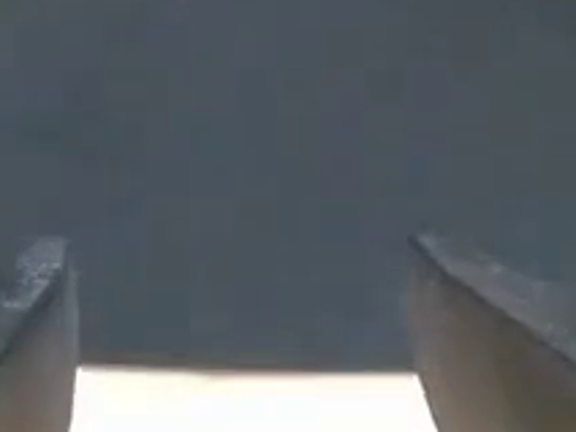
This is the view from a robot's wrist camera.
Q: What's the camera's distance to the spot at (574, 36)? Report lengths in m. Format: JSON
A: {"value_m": 0.201}
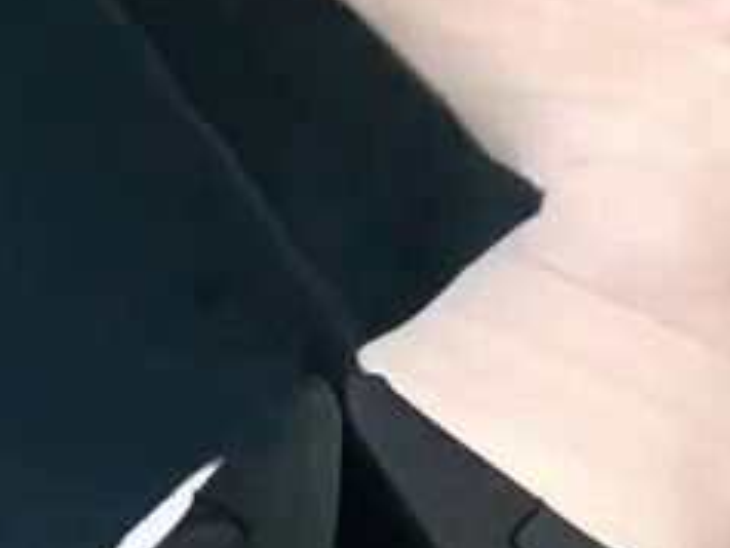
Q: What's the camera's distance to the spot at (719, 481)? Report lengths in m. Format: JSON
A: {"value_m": 0.212}
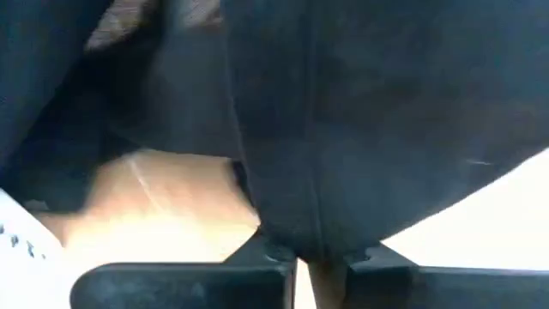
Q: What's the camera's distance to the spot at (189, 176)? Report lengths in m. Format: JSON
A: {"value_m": 0.160}
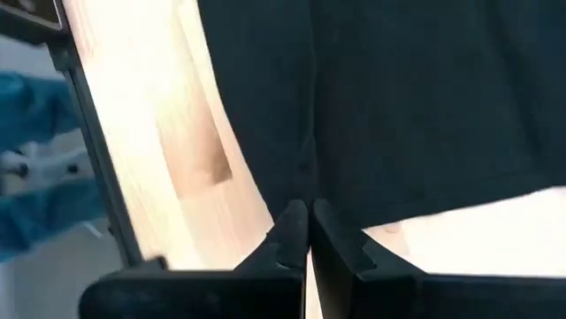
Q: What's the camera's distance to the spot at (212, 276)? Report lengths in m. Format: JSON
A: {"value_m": 0.035}
